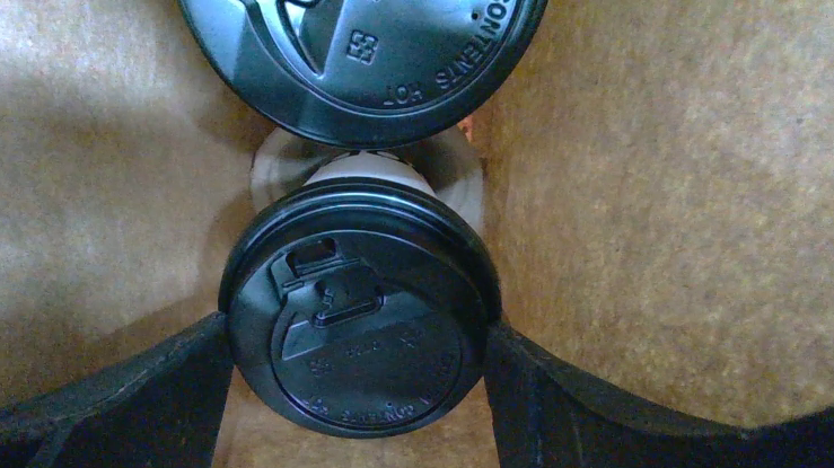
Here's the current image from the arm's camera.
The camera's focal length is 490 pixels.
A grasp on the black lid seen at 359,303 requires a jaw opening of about 8 cm.
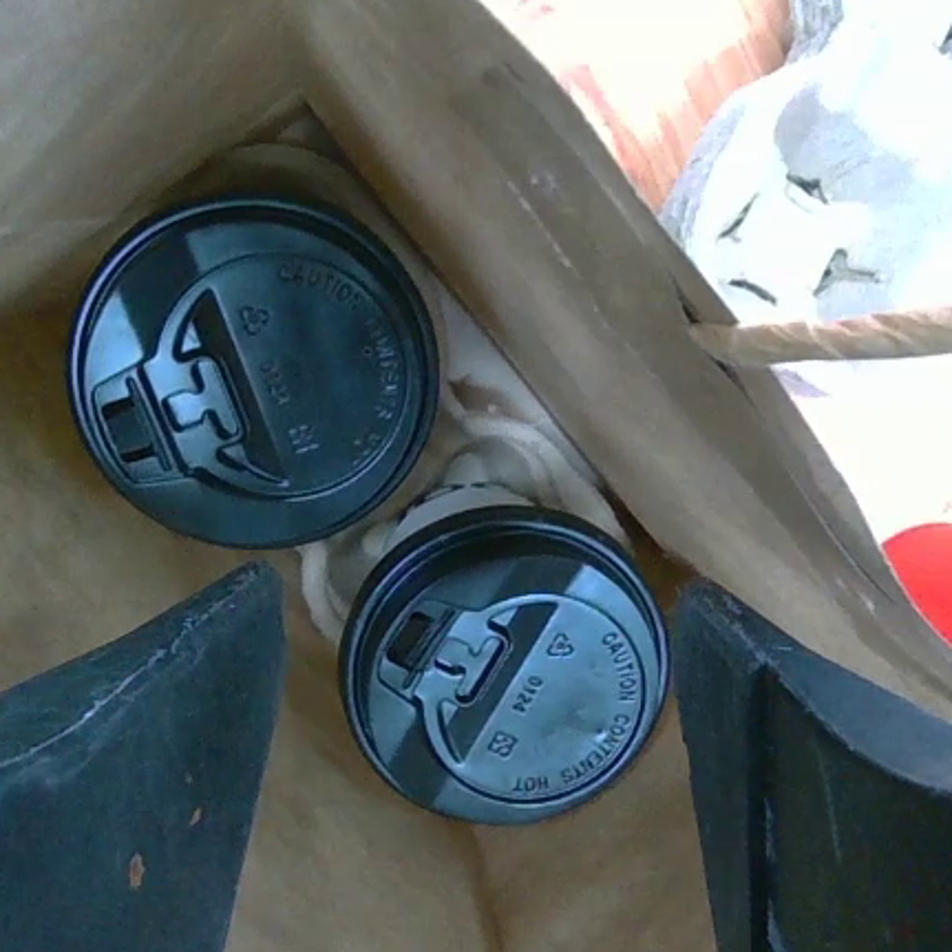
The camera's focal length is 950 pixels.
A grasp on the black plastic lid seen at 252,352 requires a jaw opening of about 8 cm.
